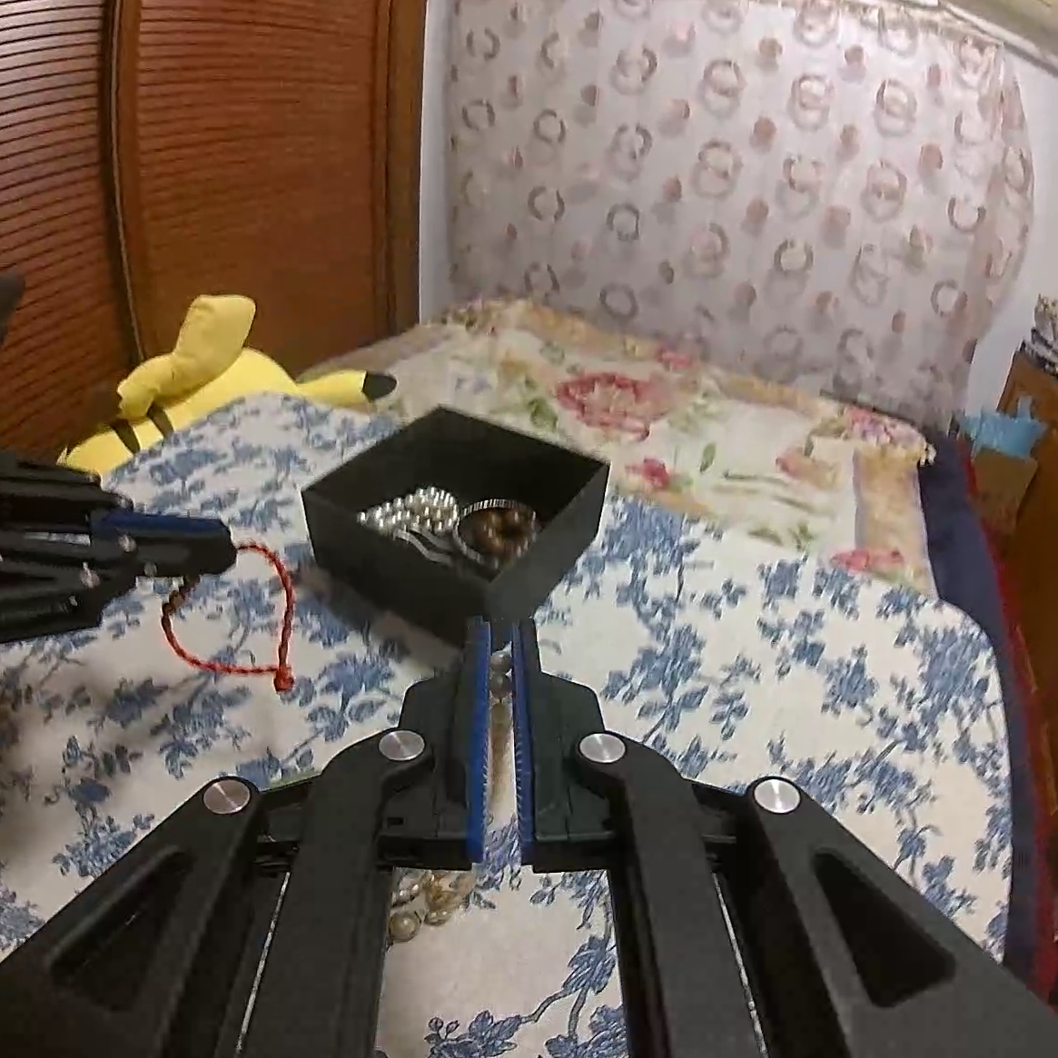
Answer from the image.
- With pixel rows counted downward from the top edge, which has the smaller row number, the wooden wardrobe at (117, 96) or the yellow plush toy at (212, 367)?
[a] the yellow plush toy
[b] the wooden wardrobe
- b
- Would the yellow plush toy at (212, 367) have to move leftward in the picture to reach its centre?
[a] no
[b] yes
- a
